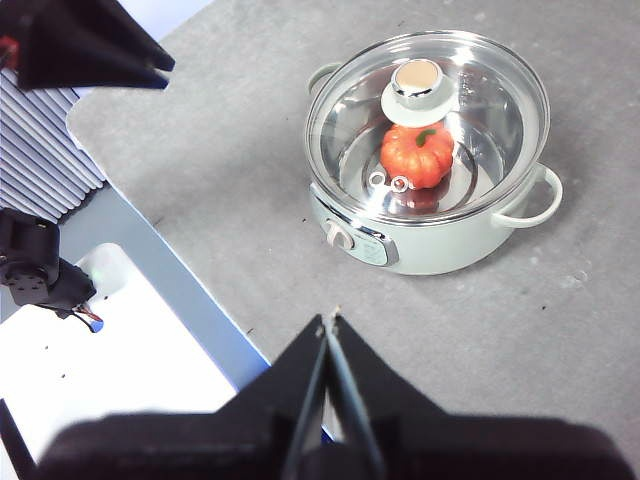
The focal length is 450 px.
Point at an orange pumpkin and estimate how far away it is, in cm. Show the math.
Location: (416, 154)
Edges: (380, 157), (451, 154)
Apparent span = √((451 - 380)² + (157 - 154)²) = 71 px
True span ≈ 7.6 cm
Depth = focal length × true span / apparent span = 450 × 7.6 / 71 = 48.2 cm
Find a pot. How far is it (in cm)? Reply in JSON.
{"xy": [356, 220], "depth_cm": 43.7}
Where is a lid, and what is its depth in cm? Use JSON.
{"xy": [465, 102], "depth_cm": 51.6}
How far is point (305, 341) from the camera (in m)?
0.108
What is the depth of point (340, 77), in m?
0.510
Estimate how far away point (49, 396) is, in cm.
53.8
